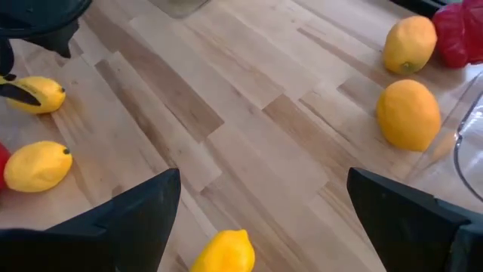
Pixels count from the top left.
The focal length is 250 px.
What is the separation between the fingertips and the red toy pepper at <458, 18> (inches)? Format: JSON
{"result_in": 12.9}
